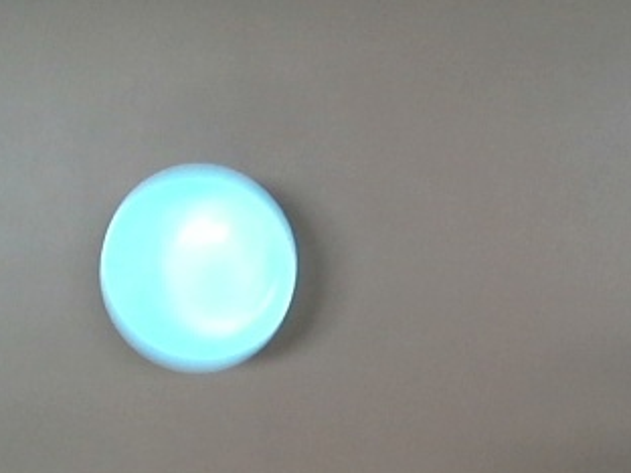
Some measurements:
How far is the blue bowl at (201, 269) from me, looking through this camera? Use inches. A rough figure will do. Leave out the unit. 20
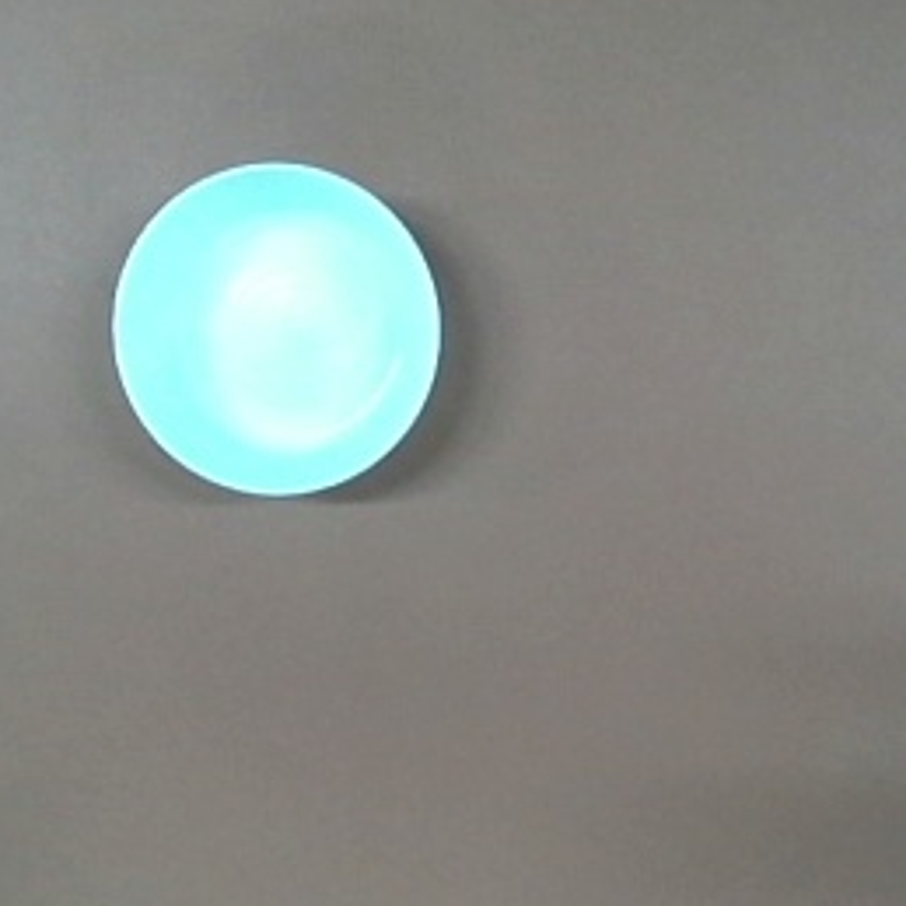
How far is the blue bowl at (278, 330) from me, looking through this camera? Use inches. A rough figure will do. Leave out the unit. 21
